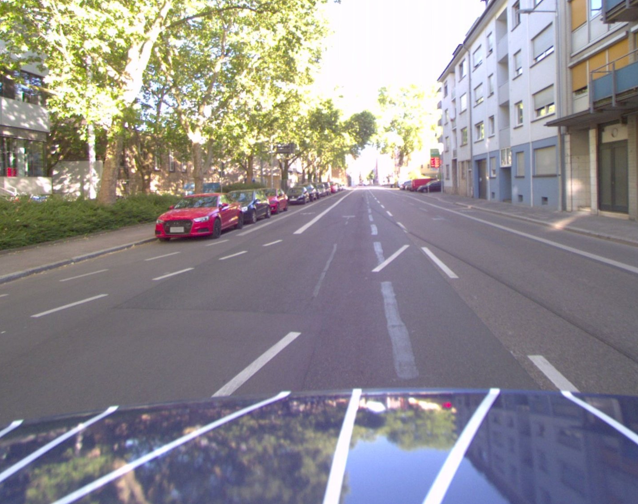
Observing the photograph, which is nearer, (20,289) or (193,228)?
(20,289)

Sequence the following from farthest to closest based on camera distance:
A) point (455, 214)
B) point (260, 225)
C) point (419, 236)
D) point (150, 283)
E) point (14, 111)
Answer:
point (14, 111) → point (455, 214) → point (260, 225) → point (419, 236) → point (150, 283)

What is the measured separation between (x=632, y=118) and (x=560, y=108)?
14.1 ft

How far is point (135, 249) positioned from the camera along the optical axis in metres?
12.6

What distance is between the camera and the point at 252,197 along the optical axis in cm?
1895

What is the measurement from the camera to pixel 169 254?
1127cm

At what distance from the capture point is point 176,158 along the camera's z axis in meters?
53.1

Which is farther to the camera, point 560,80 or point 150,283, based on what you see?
point 560,80

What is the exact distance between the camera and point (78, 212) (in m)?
14.5

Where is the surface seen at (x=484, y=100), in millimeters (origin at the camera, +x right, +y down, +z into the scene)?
(11841, -10655, 26379)

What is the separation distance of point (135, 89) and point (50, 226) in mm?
5804

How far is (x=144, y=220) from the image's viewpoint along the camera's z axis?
1692 centimetres

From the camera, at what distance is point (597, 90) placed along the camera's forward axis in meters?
11.1

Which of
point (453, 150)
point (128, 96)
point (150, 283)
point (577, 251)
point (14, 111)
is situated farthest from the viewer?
point (453, 150)

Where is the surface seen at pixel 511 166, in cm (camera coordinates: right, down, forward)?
(1154, -505, 2262)

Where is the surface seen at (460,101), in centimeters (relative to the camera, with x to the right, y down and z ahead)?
(1272, -1328, 3334)

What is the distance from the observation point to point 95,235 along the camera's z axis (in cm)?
1405

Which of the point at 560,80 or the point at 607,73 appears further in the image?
the point at 560,80

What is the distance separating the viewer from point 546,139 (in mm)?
17614

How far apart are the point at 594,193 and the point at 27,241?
18.1 meters

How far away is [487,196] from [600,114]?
17693 millimetres

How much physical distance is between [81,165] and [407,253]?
125ft

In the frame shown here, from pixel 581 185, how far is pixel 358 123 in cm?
3249
